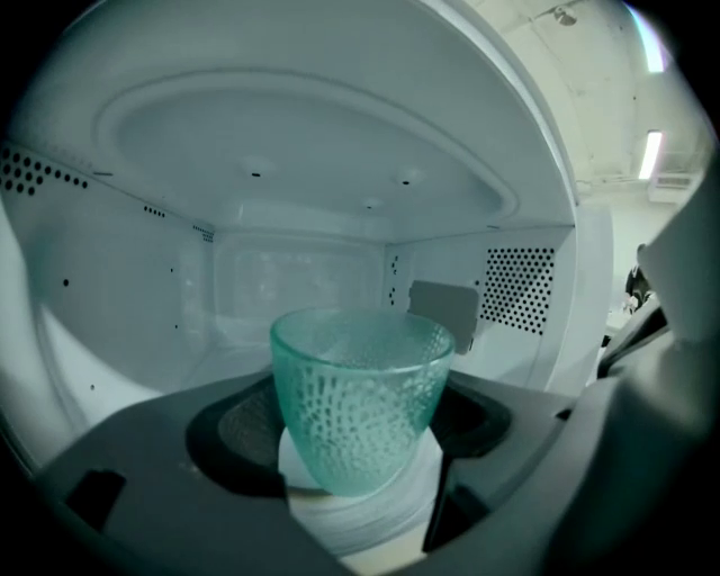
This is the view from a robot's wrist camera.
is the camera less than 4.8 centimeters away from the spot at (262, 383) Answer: no
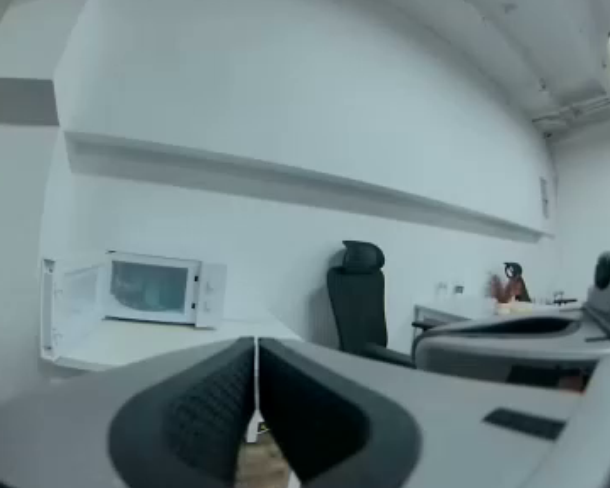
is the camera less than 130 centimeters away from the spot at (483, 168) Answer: no
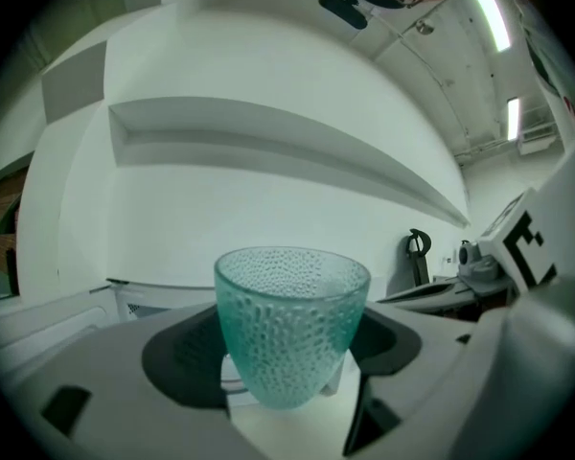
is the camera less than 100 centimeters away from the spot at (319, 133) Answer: yes
